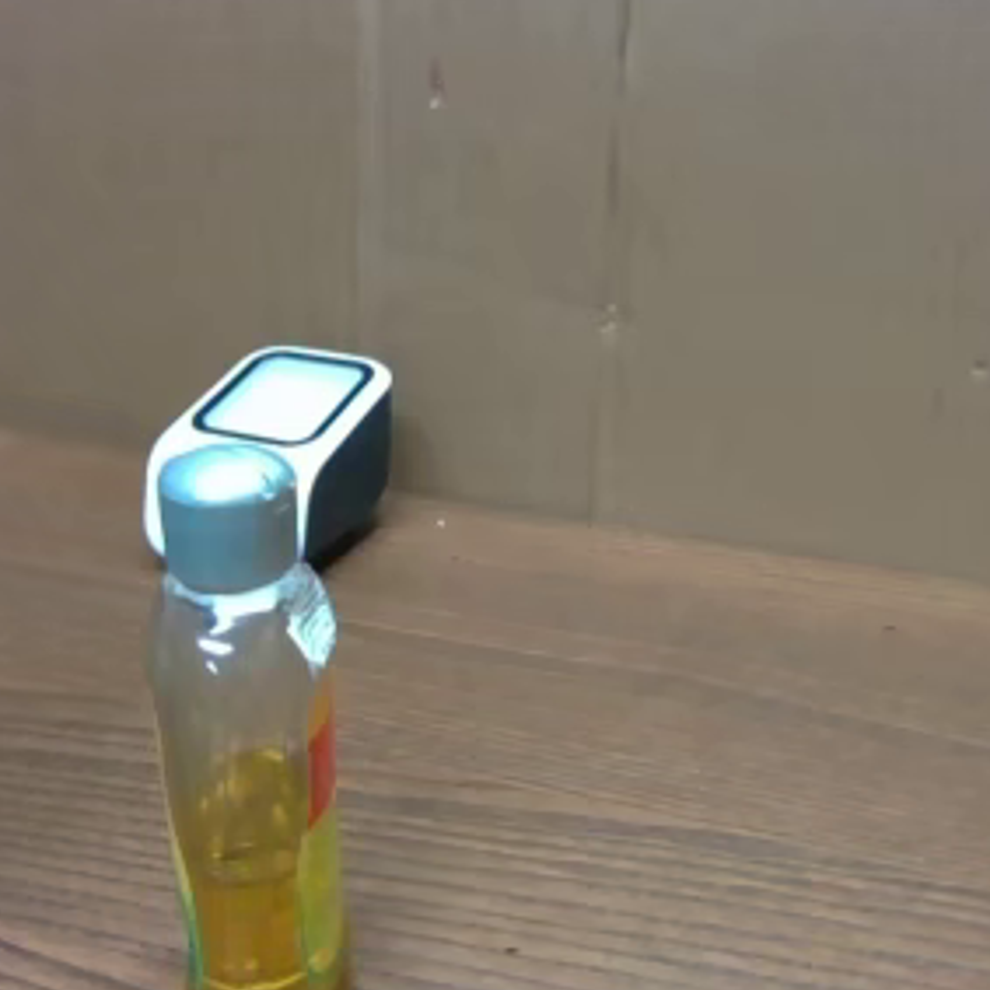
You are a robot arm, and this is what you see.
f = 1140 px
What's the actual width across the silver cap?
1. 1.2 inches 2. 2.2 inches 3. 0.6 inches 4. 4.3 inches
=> 1
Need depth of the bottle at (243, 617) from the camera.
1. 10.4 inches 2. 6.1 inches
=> 1
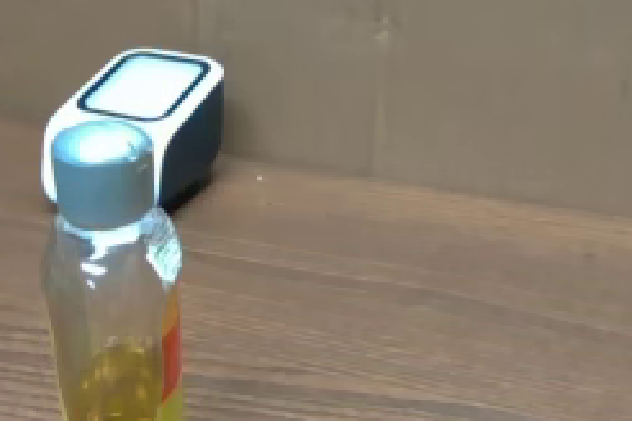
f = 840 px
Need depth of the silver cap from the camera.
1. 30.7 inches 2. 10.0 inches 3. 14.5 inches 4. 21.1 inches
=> 2
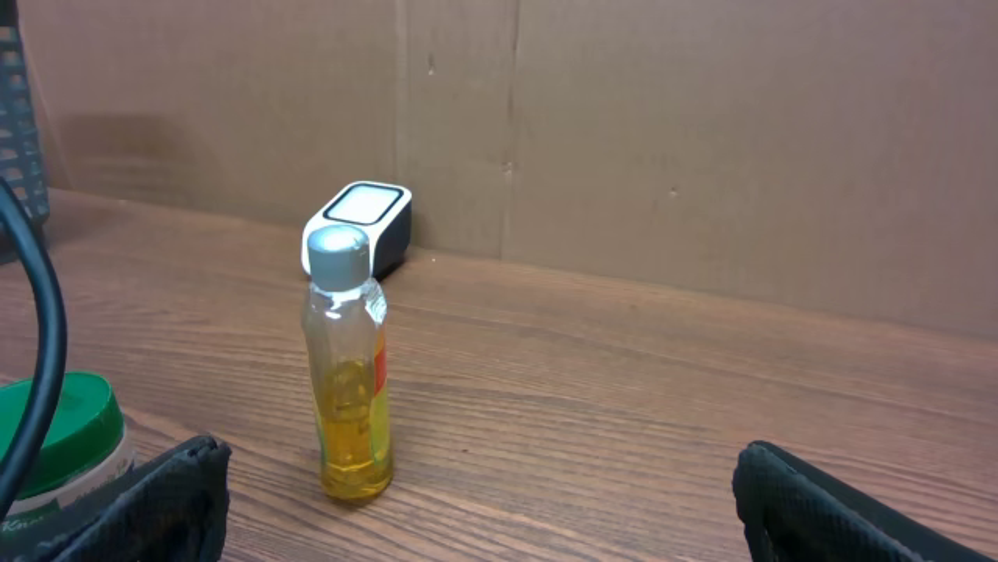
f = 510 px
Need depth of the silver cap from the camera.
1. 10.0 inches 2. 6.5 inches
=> 1
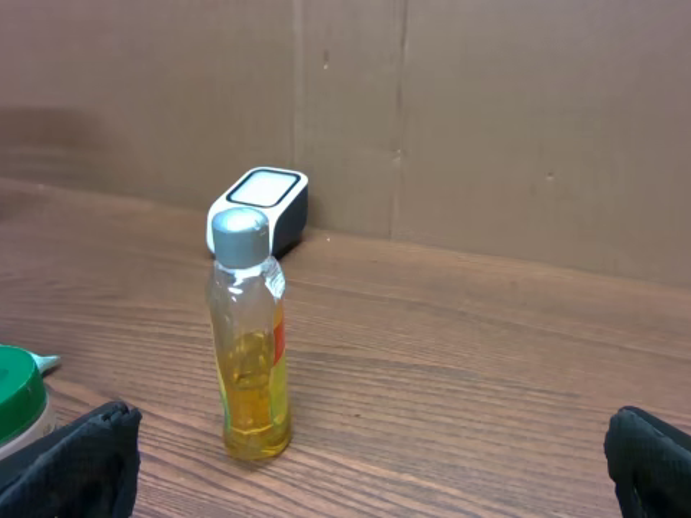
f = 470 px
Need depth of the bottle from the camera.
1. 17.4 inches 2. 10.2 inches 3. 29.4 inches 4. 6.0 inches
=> 2
